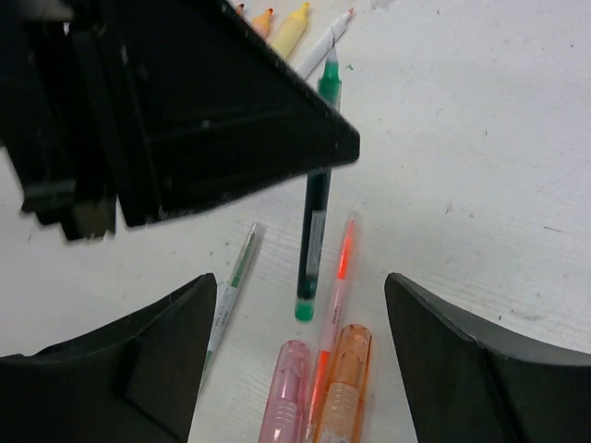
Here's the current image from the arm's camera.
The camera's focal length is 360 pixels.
Prompt: Which of the green pen at x=329, y=85 or the thin orange pen at x=342, y=285 survives longer if the picture is cropped upward from its bottom?
(1) the green pen
(2) the thin orange pen
Response: (1)

Prompt: Would the camera flash's light be stronger by the time it reached the green pen at x=329, y=85 than at the white pen at x=337, y=28?
(1) no
(2) yes
Response: (2)

Prompt: If a horizontal line swept down the image from its top edge, which would it touch first, the white pen at x=337, y=28 or the thin orange pen at x=342, y=285?
(1) the white pen
(2) the thin orange pen
Response: (1)

